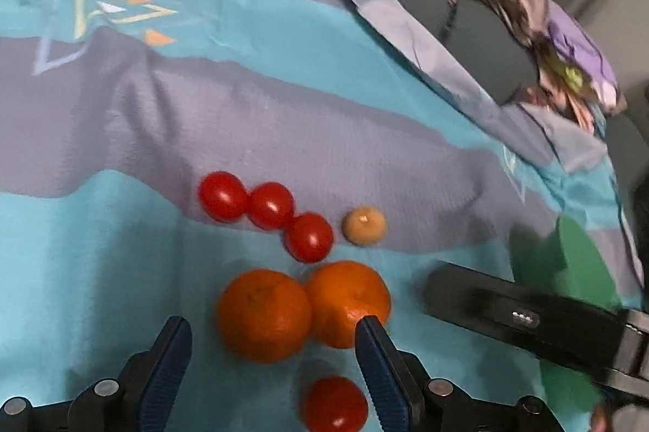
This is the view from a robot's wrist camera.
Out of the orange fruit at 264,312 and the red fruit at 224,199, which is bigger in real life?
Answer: orange fruit
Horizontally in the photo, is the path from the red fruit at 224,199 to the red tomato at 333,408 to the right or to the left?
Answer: right
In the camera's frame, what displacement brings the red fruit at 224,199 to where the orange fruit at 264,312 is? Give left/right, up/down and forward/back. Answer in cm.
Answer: 2.3 right; 5.1 down; 4.4 back
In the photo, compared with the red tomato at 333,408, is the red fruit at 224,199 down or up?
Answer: up
